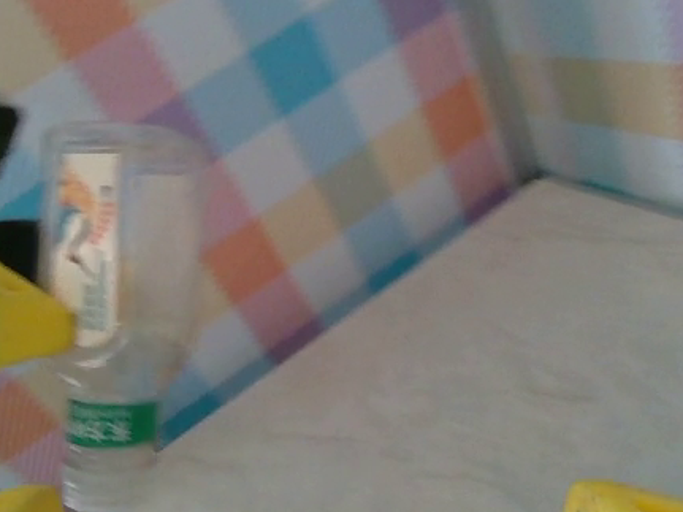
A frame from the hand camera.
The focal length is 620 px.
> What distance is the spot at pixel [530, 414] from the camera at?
Approx. 57.4cm
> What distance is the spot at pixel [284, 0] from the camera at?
Approx. 71.2cm
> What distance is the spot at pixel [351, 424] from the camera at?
Approx. 65.8cm
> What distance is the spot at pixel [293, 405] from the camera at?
Approx. 72.0cm
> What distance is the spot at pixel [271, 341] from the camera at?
Approx. 85.0cm
